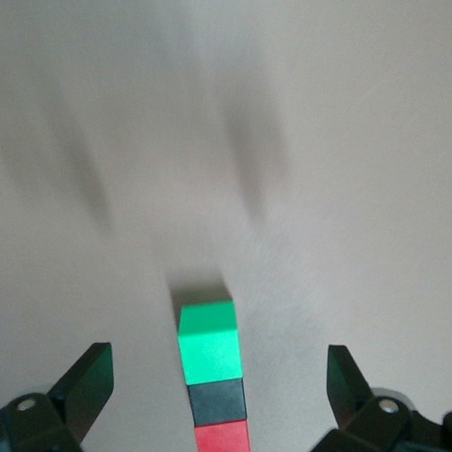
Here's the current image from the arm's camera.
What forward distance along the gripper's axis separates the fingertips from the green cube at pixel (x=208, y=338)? That'd be 3.0 centimeters.
